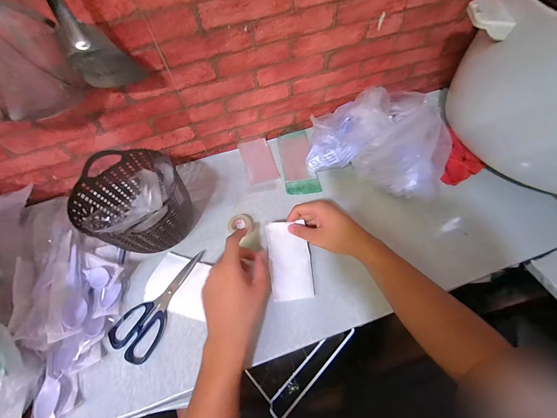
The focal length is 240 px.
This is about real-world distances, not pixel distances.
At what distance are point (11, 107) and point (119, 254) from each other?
254 mm

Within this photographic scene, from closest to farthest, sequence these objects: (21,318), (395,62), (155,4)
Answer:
1. (155,4)
2. (21,318)
3. (395,62)

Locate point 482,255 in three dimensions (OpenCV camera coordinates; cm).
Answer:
(34.4, 7.8, 39.6)

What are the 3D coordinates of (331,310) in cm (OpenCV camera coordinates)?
(8.4, 16.2, 37.6)

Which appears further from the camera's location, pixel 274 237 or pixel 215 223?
pixel 215 223

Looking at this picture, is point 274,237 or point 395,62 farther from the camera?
point 395,62

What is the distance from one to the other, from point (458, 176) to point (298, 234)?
0.35m

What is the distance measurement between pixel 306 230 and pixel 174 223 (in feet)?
0.72

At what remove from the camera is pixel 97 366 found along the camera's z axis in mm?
343

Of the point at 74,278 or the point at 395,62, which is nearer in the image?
the point at 74,278

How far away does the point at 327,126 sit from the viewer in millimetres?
457

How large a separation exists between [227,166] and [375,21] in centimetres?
39.3

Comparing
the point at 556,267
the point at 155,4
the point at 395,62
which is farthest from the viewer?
the point at 395,62

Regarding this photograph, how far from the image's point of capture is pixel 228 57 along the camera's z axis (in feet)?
1.30

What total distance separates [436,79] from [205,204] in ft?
2.04

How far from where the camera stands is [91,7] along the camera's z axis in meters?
0.29

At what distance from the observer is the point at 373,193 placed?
1.520 ft

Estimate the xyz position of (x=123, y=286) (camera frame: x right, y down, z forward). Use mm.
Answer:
(-262, 132, 398)

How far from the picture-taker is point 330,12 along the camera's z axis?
39.2cm

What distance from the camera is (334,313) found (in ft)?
1.23

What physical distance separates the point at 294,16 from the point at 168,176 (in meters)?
0.33

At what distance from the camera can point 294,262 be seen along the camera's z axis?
1.294ft

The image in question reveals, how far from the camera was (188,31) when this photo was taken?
1.130 feet
